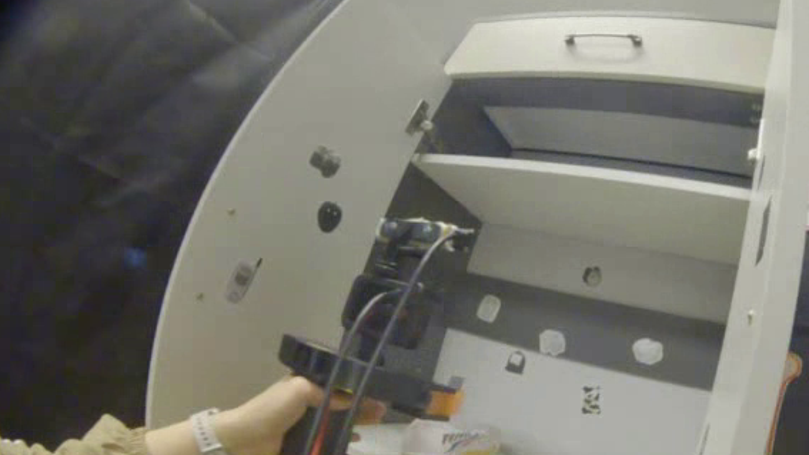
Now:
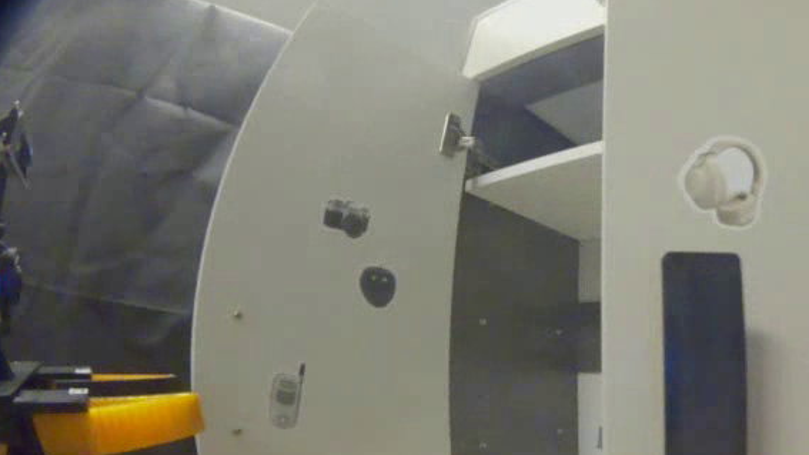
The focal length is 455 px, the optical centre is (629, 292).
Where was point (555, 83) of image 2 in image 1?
[513, 97]
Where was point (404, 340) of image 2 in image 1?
[333, 262]
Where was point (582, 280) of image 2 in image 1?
[476, 256]
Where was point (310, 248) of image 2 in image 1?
[295, 176]
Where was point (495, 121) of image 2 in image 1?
[452, 115]
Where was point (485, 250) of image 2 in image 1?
[408, 211]
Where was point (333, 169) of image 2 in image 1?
[332, 118]
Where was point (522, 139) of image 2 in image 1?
[468, 135]
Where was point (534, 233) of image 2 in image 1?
[452, 209]
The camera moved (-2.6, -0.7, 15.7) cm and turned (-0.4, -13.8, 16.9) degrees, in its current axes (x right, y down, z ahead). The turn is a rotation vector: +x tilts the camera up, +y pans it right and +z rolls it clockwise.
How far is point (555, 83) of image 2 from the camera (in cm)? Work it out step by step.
Match in image 1: (513, 97)
Lens distortion: too large to triangulate
Estimated depth ~ 51.9 cm
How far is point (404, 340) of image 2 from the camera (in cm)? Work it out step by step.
Match in image 1: (333, 262)
Lens distortion: too large to triangulate
Estimated depth ~ 39.0 cm
